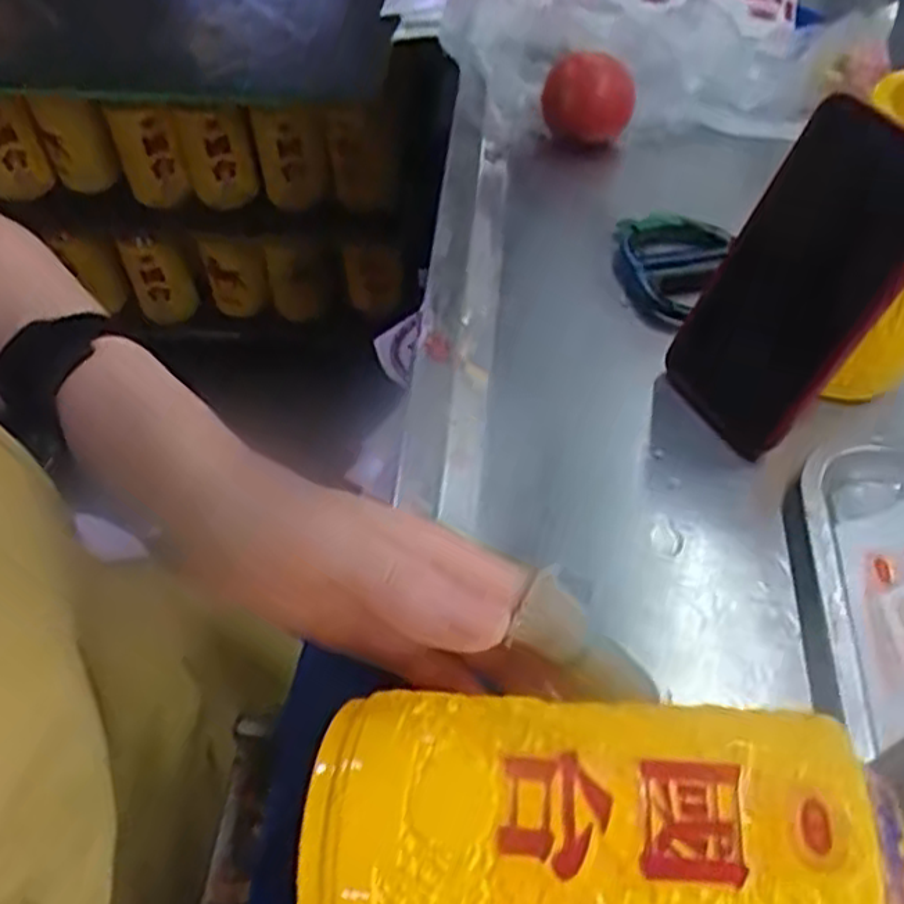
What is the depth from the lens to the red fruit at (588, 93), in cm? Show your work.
Opposite edges: (588, 51), (588, 147)
Real size across the line of sight ≈ 7.2 cm
Apparent size = 147 − 51 = 96 px
Focal length ≈ 870 px
Distance = focal length × real size / apparent size = 870 × 7.2 / 96 = 65.2 cm
